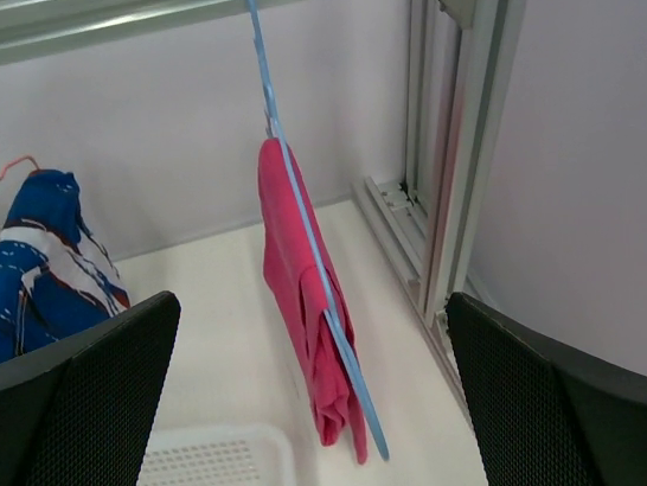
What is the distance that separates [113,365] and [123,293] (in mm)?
525

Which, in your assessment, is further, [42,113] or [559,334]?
[42,113]

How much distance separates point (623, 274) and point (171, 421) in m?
0.54

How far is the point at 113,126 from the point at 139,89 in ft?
0.23

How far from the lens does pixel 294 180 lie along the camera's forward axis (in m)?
0.44

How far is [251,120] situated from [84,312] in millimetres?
372

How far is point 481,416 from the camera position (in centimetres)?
12.1

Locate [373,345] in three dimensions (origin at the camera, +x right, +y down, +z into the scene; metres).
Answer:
(0.070, 0.143, 0.647)

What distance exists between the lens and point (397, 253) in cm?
71.7

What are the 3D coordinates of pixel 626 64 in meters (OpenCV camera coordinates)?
(0.231, -0.136, 0.353)

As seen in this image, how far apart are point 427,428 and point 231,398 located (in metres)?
0.25

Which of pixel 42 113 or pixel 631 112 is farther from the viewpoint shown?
pixel 42 113

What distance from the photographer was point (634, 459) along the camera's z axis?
63mm

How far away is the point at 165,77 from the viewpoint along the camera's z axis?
62.4cm

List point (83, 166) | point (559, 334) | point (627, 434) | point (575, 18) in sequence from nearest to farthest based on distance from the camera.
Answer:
point (627, 434) → point (575, 18) → point (559, 334) → point (83, 166)

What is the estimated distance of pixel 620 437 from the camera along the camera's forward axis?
66 mm

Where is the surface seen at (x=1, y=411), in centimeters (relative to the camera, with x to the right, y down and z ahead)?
(-4.8, 2.5, 6.7)

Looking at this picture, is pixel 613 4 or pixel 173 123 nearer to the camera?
pixel 613 4

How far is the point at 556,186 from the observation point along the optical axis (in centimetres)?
47.0

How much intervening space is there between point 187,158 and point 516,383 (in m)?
0.69

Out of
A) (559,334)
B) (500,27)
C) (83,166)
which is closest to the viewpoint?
(500,27)

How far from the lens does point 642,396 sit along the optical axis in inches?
2.80

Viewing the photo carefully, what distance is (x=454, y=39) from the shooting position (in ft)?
1.15
